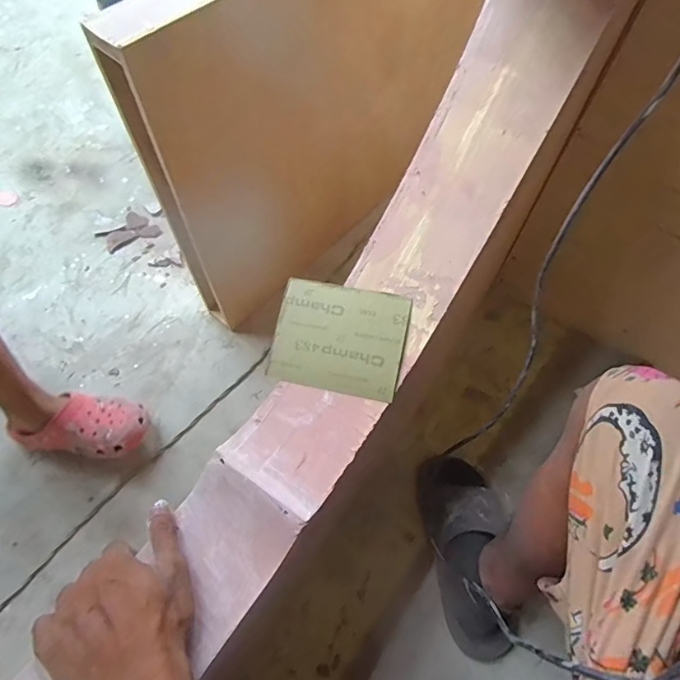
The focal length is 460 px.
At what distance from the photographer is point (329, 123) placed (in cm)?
82.1

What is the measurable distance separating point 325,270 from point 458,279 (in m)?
0.559

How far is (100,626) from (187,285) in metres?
0.759

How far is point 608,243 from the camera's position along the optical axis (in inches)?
30.48

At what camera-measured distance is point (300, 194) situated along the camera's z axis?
2.901 ft

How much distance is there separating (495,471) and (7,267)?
1.091 metres

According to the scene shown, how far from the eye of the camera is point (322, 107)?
0.800 meters

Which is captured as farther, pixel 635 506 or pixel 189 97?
pixel 189 97

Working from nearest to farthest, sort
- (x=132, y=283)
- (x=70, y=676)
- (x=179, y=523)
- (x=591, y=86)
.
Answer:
(x=70, y=676)
(x=179, y=523)
(x=591, y=86)
(x=132, y=283)

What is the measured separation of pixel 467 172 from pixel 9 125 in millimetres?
1328

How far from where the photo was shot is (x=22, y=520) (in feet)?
2.533

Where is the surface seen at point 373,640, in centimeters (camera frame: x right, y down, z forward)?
(5.0, 45.3, 69.4)

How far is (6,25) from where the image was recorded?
143.3 cm

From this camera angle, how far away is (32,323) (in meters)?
0.950

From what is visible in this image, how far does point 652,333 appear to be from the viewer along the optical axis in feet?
2.784

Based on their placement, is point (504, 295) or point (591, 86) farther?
point (504, 295)

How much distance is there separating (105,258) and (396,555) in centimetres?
85.9

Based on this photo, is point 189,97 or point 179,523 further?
point 189,97

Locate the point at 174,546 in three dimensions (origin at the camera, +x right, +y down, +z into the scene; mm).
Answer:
(-142, 177, 397)

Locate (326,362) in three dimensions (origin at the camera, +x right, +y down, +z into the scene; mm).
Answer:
(-15, 24, 494)

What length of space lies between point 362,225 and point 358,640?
751 mm

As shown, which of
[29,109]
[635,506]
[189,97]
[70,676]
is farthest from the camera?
[29,109]

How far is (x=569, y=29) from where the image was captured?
1.379 feet
